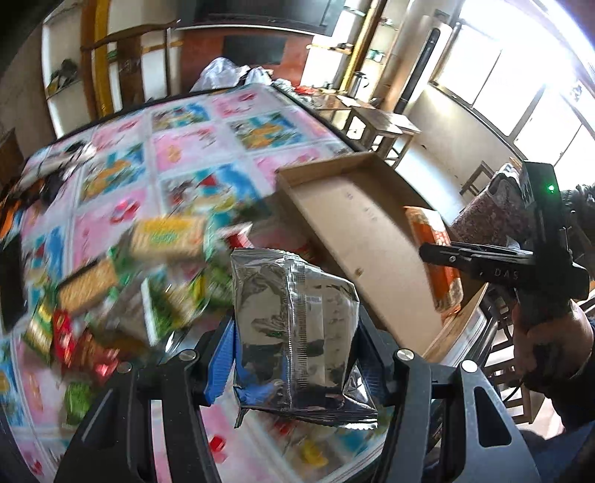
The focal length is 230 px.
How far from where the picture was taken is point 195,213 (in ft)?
0.872

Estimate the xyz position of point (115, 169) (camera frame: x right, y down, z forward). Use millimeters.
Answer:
(-303, -135, 277)

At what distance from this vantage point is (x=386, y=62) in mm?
1801

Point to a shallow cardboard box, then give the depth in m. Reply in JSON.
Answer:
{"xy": [353, 230], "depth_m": 0.301}

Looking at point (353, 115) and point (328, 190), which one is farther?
point (353, 115)

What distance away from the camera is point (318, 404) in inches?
3.11

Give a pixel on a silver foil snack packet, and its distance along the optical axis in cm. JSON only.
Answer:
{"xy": [297, 315], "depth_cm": 9.2}

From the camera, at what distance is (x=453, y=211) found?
1.831 metres

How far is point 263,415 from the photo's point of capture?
0.543 ft

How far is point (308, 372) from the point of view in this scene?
0.084 meters

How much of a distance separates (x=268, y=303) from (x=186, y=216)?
21.7cm

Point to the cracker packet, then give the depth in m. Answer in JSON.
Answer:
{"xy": [444, 287], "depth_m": 0.181}

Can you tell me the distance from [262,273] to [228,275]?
4.42 inches

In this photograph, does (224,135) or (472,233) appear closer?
(224,135)

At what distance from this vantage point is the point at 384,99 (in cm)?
226.1

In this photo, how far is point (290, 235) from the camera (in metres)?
0.281

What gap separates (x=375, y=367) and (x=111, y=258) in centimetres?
26.1

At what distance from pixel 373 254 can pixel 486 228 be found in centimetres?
147.4

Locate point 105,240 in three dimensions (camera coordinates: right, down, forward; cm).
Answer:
(-24.1, -1.3, 21.4)

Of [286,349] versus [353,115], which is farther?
[353,115]
